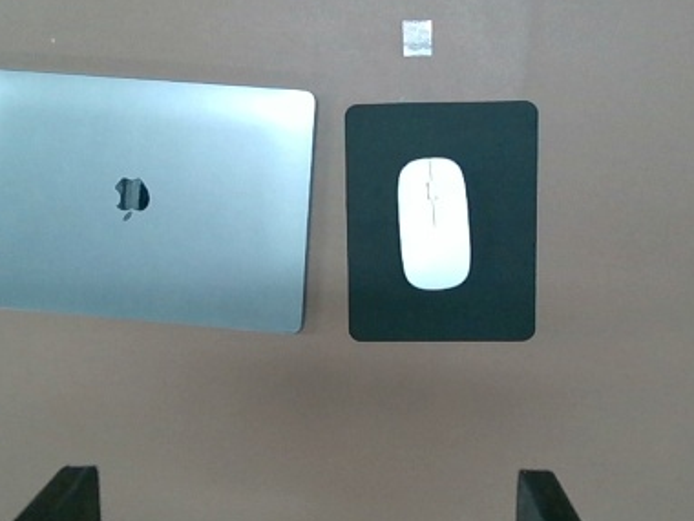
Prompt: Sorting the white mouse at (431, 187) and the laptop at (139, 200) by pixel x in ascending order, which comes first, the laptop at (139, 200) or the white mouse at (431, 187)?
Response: the laptop

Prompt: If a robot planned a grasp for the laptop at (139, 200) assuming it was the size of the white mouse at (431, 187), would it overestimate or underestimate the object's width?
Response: underestimate

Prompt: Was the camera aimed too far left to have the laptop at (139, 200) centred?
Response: no

